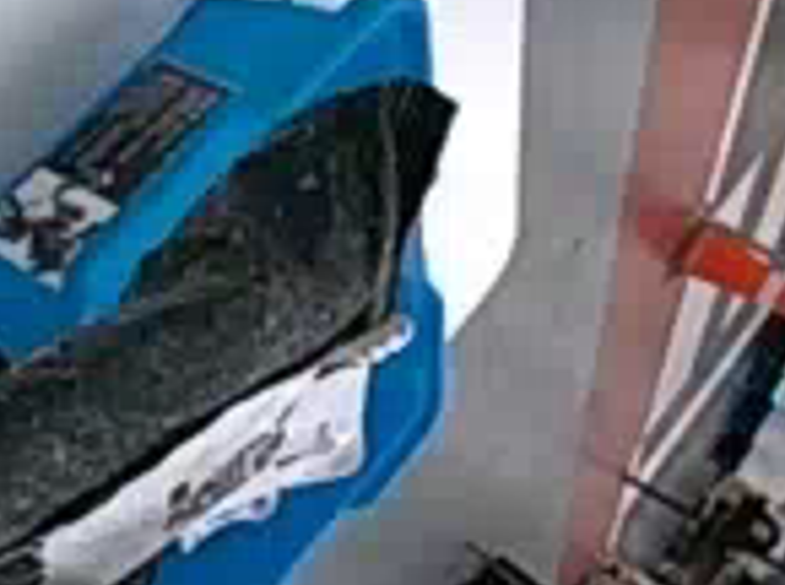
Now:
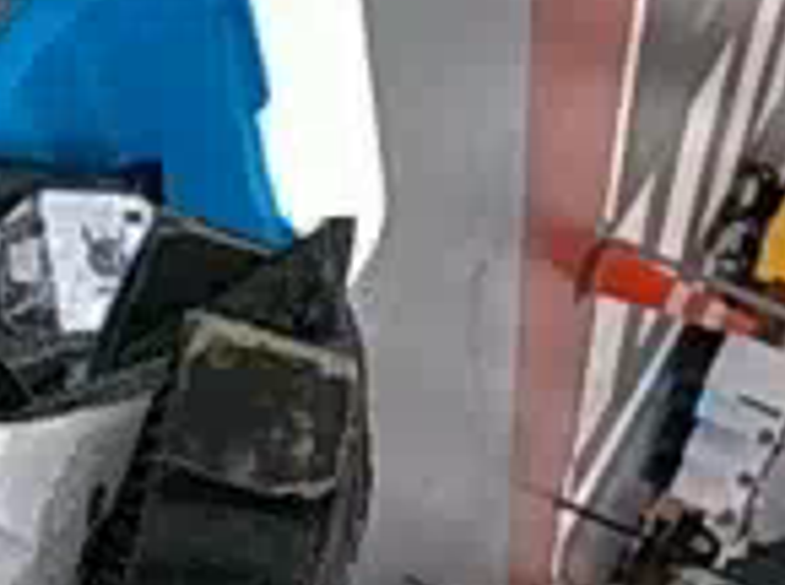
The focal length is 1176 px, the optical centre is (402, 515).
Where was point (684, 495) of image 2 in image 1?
[749, 480]
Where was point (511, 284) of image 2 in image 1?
[605, 262]
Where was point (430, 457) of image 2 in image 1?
[502, 425]
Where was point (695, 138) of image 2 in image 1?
out of view
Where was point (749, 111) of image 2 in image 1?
out of view
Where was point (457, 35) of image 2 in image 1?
[581, 5]
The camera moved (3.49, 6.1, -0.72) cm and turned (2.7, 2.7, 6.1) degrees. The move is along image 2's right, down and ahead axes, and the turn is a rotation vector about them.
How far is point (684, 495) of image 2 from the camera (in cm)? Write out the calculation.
In image 1: (749, 480)
Lens distortion: small
With the camera's turn undone = (749, 480) rotated by (-2.7, -2.7, -6.1) degrees = (687, 502)
Parallax in y = 502 − 495 = 7 px, too small to triangulate
Depth ≈ 921.2 cm
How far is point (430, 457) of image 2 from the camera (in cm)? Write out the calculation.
In image 1: (502, 425)
Lens distortion: small
With the camera's turn undone = (502, 425) rotated by (-2.7, -2.7, -6.1) degrees = (439, 474)
Parallax in y = 474 − 457 = 17 px
Pixels from centre = 474 − 515 = -41 px
Depth = (focal length × move down − pixels from centre × move ahead) / parallax = (1176 × 6.1 − (-41) × (-0.72)) / 17 = (7173.6 − 29.52) / 17 = 7144.08 / 17 = 420.2 cm
